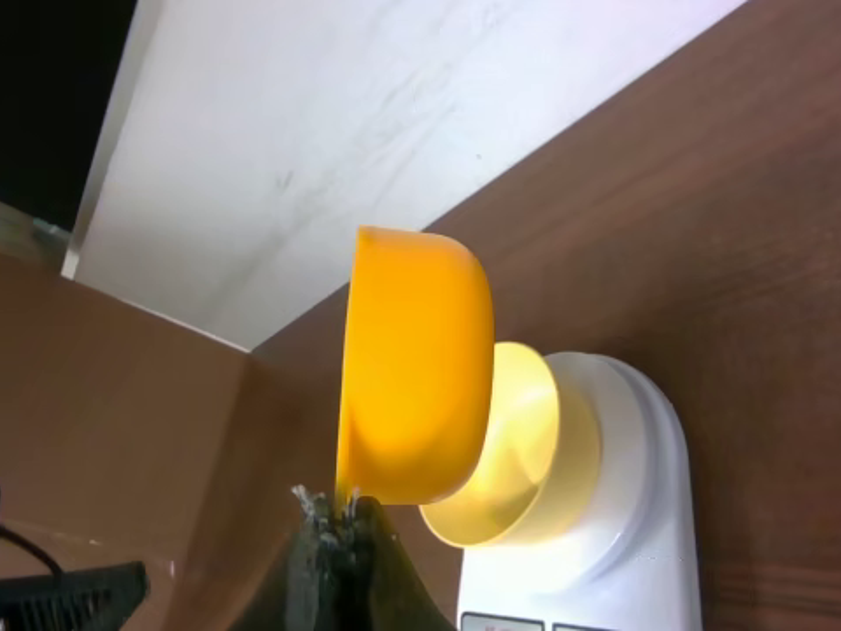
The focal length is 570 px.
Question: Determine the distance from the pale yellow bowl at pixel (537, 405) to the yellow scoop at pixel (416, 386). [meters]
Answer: roughly 0.276 m

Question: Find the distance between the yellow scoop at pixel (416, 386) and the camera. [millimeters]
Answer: The depth is 101 mm.

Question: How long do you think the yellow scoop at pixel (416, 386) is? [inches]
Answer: 2.1 in.

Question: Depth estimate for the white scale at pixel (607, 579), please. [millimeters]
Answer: Looks like 289 mm.

